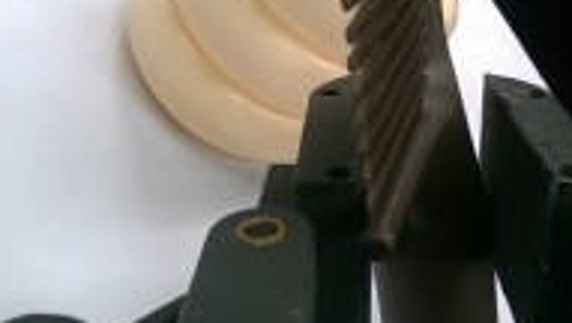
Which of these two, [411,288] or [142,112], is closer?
[411,288]

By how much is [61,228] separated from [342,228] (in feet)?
0.48

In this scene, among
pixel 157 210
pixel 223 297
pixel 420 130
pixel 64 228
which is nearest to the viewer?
pixel 223 297

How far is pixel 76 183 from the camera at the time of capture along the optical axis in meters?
0.22

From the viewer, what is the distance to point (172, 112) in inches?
9.83

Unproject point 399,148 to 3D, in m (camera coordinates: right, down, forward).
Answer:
(0.015, -0.002, 0.083)

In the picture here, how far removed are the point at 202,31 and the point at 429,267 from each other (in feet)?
0.52

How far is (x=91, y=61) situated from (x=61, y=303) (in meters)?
0.10

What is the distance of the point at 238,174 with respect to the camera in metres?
0.27

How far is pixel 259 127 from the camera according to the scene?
0.25 m

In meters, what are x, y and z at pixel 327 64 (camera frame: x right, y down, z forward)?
(0.015, -0.034, 0.225)

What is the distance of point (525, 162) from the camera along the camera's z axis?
82 millimetres

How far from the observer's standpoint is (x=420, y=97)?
87mm

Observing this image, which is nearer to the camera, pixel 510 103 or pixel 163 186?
pixel 510 103

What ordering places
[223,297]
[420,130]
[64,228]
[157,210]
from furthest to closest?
[157,210] → [64,228] → [420,130] → [223,297]

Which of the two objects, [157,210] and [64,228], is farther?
[157,210]

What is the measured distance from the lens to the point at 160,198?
236 millimetres

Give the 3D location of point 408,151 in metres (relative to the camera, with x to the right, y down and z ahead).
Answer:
(0.016, -0.001, 0.085)

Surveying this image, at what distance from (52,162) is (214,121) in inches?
2.26

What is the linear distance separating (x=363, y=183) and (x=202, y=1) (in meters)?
0.16

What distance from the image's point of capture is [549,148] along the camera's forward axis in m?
0.08

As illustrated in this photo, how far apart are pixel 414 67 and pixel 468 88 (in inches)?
15.07

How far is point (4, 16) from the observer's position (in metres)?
0.24
